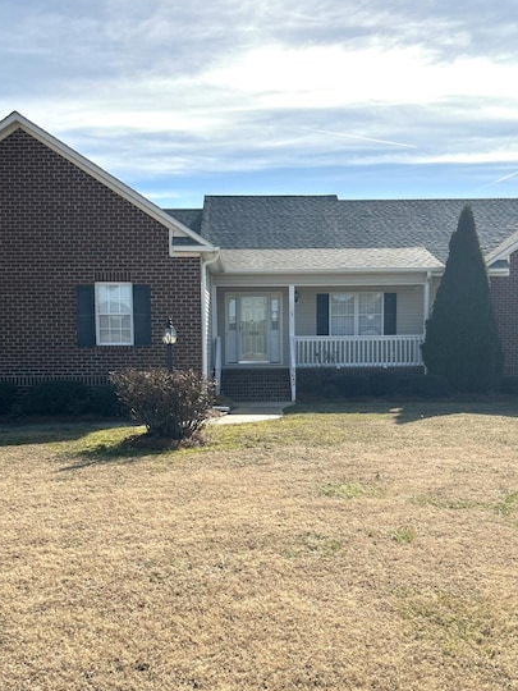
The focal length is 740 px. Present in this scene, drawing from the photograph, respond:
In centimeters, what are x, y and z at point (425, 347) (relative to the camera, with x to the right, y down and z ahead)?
(431, 6, 1925)

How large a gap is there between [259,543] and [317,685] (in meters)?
2.49

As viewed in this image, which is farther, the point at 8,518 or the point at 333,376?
the point at 333,376

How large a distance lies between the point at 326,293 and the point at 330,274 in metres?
1.22

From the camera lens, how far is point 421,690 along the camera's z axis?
3894mm

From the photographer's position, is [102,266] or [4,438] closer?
[4,438]

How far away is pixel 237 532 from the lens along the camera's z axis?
671cm

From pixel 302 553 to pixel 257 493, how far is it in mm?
2162

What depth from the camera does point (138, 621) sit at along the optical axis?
475 cm

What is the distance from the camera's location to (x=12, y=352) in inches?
626

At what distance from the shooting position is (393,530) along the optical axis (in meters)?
6.80

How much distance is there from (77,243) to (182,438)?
617 centimetres

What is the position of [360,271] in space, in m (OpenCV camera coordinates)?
(2.59, -1.88, 19.18)

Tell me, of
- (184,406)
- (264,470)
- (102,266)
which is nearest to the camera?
(264,470)

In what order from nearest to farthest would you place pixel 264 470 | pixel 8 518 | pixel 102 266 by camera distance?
1. pixel 8 518
2. pixel 264 470
3. pixel 102 266

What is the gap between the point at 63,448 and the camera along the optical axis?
11.4m

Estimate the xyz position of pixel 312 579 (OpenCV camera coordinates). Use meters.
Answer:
(0.41, 1.78, 5.53)

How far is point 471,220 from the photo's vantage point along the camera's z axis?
61.6 feet

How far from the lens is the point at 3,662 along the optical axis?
13.8 ft

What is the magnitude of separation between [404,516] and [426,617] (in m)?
2.48

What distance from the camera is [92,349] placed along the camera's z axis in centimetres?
1595

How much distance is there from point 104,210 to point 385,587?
40.4 feet
